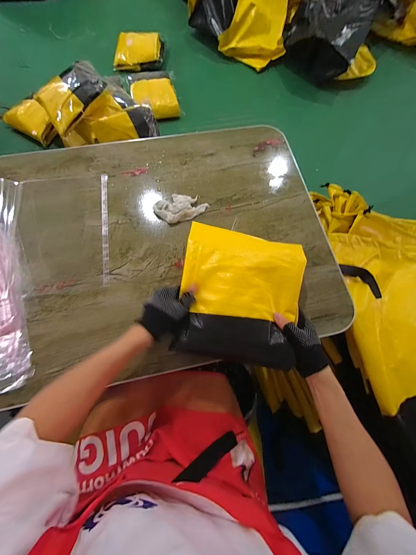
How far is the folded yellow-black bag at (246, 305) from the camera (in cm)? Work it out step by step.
Endpoints: (248, 234), (228, 360)
True size ~ 24.0 cm
Size in the image = sqrt((248 - 228)**2 + (360 - 234)**2) = 128 px
Focal length ~ 230 px
Distance from the camera = focal length * true size / size in the image = 230 * 24.0 / 128 = 43.1 cm
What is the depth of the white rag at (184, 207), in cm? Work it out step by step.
Endpoints: (156, 216), (207, 203)
True size ~ 12.8 cm
Size in the image = sqrt((207 - 156)**2 + (216 - 203)**2) = 53 px
Distance from the camera = focal length * true size / size in the image = 230 * 12.8 / 53 = 55.5 cm
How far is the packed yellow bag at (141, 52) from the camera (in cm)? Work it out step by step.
Endpoints: (115, 52), (164, 52)
True size ~ 28.0 cm
Size in the image = 164 - 115 = 49 px
Distance from the camera = focal length * true size / size in the image = 230 * 28.0 / 49 = 131.4 cm
